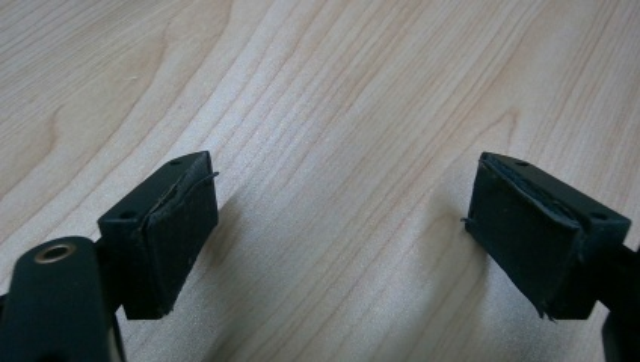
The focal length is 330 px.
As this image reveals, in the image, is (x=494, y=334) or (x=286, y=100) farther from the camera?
(x=286, y=100)

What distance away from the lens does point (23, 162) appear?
0.11 meters

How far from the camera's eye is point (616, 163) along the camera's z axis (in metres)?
0.11

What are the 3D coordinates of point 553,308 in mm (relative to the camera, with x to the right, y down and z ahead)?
(48, 26, 66)

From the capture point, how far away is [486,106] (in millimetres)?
119

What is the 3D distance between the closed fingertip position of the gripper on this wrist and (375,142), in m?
0.02

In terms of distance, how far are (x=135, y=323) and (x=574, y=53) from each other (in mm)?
181

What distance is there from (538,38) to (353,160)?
96 mm

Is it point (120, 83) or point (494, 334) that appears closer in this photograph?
point (494, 334)

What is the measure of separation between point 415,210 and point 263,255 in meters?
0.05

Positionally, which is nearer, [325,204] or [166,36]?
[325,204]

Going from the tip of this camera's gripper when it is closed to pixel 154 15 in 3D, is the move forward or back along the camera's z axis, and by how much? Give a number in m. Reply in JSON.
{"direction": "forward", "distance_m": 0.026}

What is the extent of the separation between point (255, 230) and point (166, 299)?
37 mm

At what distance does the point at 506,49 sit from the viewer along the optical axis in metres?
0.13

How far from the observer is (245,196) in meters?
0.10

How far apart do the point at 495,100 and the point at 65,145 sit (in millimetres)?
153

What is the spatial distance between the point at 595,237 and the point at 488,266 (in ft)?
0.13

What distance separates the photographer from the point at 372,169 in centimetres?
10.8

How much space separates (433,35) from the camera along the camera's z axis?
0.435 feet

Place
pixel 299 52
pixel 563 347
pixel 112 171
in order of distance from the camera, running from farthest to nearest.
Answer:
pixel 299 52 > pixel 112 171 > pixel 563 347

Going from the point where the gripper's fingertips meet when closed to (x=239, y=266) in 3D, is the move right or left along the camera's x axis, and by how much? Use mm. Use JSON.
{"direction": "left", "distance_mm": 33}

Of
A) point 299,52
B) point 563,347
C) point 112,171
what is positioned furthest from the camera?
point 299,52

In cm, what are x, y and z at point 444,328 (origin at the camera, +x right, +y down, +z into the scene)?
(3.4, 4.0, 8.9)

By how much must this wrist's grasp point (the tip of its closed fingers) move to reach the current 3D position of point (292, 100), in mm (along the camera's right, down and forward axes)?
(-20, -32, 8)

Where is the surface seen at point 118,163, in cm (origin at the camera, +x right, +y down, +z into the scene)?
(-6.8, -0.6, 10.9)

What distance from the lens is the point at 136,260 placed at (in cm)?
6.1

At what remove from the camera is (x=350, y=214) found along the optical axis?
10.2cm
